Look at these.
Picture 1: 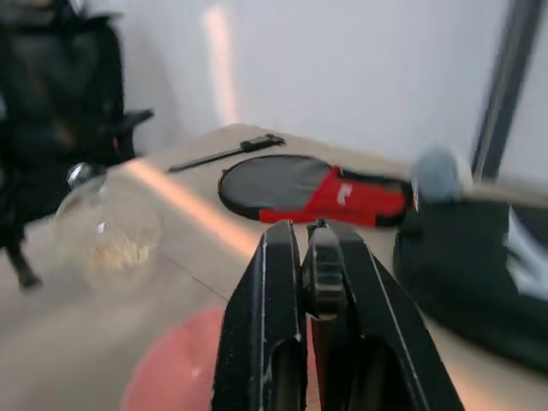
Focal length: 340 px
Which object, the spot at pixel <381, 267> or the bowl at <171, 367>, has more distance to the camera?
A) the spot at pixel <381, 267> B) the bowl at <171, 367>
B
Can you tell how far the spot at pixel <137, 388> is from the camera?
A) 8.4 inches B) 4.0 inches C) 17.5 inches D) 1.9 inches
A
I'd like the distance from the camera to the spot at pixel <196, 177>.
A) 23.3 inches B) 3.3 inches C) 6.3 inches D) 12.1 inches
A
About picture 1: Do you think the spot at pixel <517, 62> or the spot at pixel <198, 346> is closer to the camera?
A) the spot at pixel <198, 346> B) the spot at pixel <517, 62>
A
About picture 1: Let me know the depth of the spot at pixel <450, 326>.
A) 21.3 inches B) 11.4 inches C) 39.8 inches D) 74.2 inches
B
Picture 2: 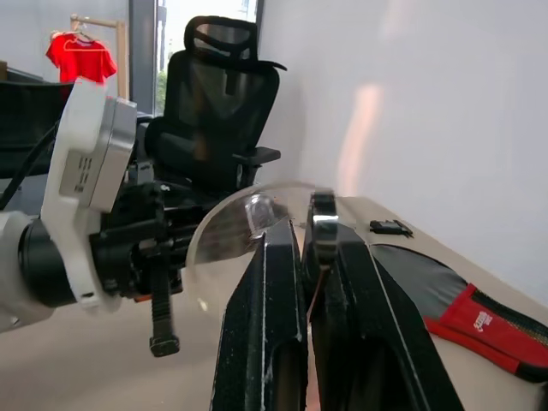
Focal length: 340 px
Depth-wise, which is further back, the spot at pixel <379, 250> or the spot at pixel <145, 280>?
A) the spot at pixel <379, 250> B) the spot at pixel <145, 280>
A
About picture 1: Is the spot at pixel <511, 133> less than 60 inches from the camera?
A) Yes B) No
A
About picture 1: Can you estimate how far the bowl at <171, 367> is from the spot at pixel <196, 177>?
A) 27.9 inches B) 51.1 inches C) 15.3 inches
C
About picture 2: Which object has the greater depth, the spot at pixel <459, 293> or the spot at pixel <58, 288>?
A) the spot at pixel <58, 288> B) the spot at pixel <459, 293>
B
